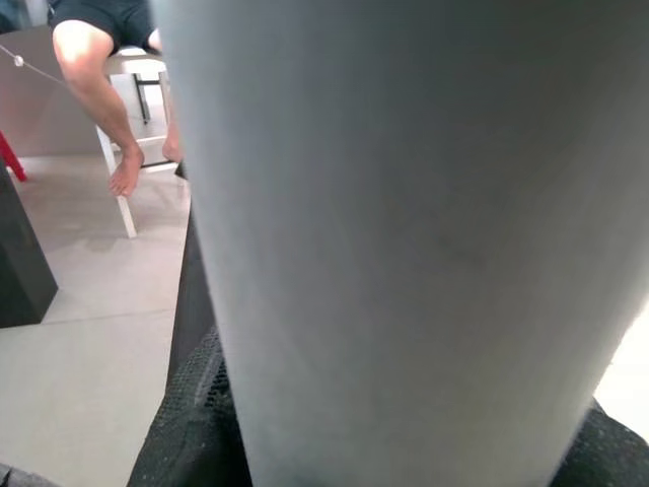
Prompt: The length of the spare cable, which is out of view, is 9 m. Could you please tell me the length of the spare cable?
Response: 9 m

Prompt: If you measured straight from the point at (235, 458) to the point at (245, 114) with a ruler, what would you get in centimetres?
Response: About 5.3 centimetres

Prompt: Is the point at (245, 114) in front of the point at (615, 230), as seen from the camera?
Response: No

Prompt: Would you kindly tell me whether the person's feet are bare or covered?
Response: Bare

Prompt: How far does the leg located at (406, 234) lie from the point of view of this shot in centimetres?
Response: About 4.4 centimetres

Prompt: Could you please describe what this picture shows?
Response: A large, smooth grey surface fills most of the view, with a barefoot person in dark shorts on a white stool and a pale floor visible at the left.

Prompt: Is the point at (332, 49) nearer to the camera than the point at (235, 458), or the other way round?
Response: The point at (332, 49)

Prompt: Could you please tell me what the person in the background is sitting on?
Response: The person is sitting on a white stool or chair.

